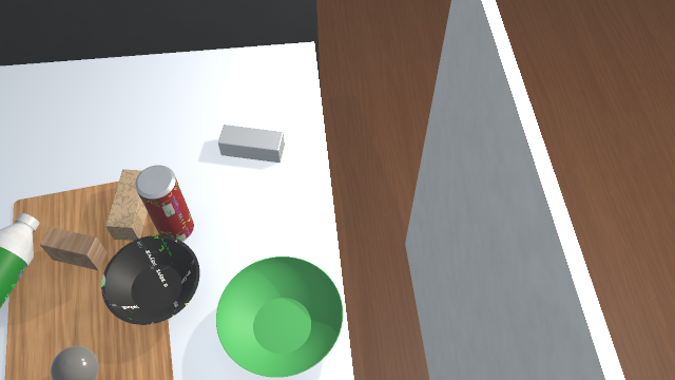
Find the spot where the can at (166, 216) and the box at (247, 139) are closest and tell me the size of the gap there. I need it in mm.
119
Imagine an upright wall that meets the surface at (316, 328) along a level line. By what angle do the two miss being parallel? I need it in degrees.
57
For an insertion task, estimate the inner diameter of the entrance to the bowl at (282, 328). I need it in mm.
165
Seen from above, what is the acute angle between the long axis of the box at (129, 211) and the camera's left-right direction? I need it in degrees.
86
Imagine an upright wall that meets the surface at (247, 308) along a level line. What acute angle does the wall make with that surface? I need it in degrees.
55
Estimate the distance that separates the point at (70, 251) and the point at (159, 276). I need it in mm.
125
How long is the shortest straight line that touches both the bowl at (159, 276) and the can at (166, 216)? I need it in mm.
5
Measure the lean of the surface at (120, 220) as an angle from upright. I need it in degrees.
90
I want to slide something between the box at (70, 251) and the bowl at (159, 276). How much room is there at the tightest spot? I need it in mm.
27
